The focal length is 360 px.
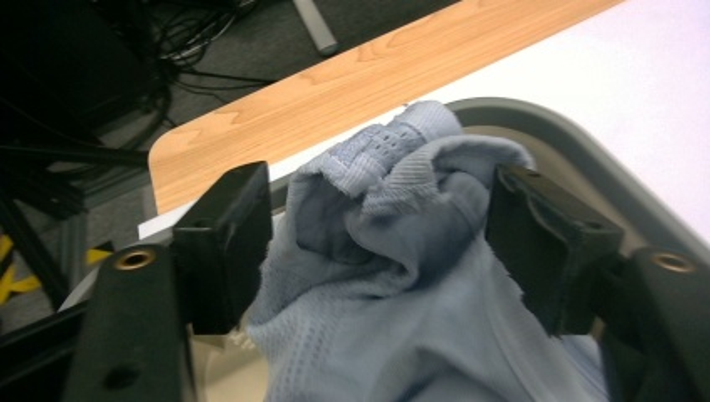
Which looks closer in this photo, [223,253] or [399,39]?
[223,253]

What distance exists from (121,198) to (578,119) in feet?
4.091

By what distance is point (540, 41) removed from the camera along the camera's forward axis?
0.886 ft

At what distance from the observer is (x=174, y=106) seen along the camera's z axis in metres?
1.309

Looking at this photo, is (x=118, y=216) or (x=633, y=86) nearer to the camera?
(x=633, y=86)

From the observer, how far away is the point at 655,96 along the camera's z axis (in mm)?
231

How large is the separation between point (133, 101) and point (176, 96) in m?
0.149

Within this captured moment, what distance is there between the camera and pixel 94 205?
1125mm

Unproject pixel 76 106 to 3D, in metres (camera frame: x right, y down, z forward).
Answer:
(-0.847, -0.288, 1.094)

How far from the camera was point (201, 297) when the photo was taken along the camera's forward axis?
2.93 inches

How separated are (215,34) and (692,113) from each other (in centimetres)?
159.3

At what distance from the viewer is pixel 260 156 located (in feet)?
0.927

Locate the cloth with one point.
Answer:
[394, 293]

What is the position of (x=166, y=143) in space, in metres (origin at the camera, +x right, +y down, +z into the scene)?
(-0.160, -0.049, 0.307)

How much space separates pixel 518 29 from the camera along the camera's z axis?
0.306m

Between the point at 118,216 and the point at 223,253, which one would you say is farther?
the point at 118,216

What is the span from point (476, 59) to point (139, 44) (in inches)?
56.76

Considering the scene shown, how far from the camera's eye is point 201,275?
2.88 inches
